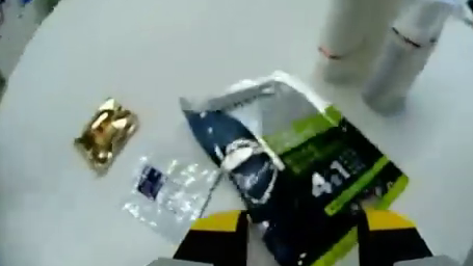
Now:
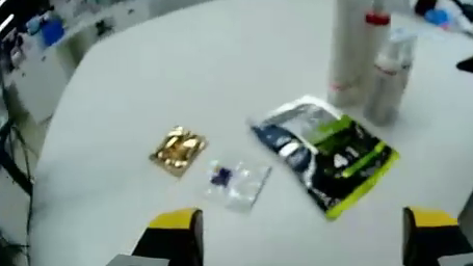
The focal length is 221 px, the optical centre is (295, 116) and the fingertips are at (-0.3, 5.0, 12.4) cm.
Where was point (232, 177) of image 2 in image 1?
[163, 186]
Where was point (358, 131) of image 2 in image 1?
[350, 134]
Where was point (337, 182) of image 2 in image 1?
[315, 224]
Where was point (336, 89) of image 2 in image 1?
[329, 58]
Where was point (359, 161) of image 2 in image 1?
[350, 187]
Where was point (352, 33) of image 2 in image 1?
out of view
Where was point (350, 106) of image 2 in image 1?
[346, 85]
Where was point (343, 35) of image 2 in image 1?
out of view
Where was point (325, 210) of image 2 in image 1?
out of view
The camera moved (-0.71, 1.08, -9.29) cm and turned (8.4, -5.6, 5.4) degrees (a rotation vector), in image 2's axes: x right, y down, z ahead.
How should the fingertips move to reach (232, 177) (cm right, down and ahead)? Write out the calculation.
Match in image 1: (163, 186)
Lens distortion: too large to triangulate
Depth ≈ 22.1 cm
Right of the camera ≈ -6.7 cm
Down from the camera ≈ 6.5 cm
From the fingertips = (right, down, depth) - fingertips = (-6.7, 6.5, 22.1) - (-0.3, 5.0, 12.4) = (-6.4, 1.5, 9.7) cm
Between the fingers? no
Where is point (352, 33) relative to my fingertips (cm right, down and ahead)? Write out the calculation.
Match in image 1: out of view, so can't triangulate
Depth ≈ 24.4 cm
Right of the camera ≈ 6.8 cm
Down from the camera ≈ -9.8 cm
From the fingertips = (right, down, depth) - fingertips = (6.8, -9.8, 24.4) - (-0.3, 5.0, 12.4) = (7.1, -14.8, 12.0) cm
Between the fingers? no
